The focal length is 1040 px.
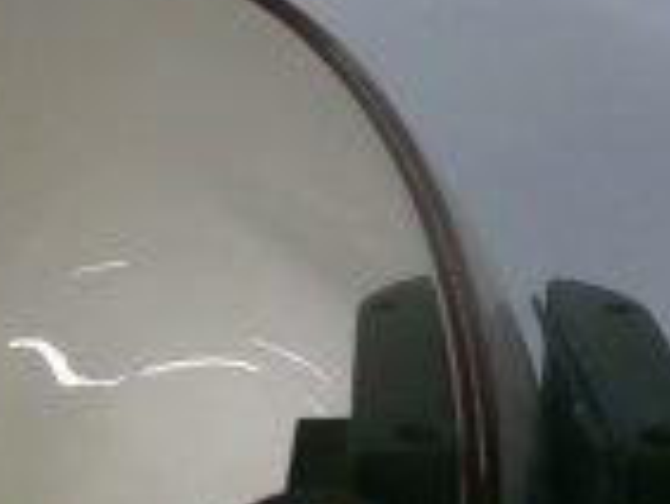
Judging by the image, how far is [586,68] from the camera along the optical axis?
0.17 metres

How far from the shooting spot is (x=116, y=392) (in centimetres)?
14.0

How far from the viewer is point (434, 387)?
0.08 meters

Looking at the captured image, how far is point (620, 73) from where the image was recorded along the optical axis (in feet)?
0.55

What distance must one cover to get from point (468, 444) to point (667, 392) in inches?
0.68

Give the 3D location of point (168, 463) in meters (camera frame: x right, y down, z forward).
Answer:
(-0.022, 0.029, 0.141)

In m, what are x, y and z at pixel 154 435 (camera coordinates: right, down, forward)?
(-0.024, 0.025, 0.141)

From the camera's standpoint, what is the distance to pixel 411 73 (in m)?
0.18

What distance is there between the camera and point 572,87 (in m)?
0.17

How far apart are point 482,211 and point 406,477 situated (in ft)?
0.32

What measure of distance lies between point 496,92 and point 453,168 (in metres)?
0.01

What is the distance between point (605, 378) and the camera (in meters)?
0.08

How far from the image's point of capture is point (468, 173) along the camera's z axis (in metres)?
0.17

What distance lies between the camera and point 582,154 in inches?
6.39

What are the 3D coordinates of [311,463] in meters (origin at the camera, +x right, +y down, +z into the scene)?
(-0.002, 0.016, 0.078)
